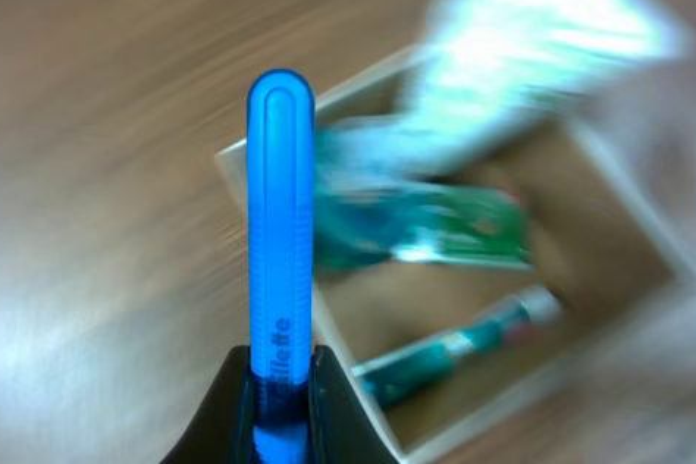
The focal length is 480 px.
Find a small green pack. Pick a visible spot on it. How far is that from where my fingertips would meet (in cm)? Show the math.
Where the fingertips would meet: pixel (280, 369), depth: about 9.5 cm
Small green pack: pixel (466, 222), depth: about 32.4 cm
Forward = object depth - fingertip depth = 32.4 - 9.5 = 22.9 cm
Right of the fingertips: about 12.4 cm
Down from the fingertips: about -1.9 cm
Total distance = sqrt(forward^2 + right^2 + down^2) = sqrt(22.9^2 + 12.4^2 + (-1.9)^2) = 26.1 cm
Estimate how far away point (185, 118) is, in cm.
37.2
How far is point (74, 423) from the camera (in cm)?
32.4
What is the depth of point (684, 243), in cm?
34.8
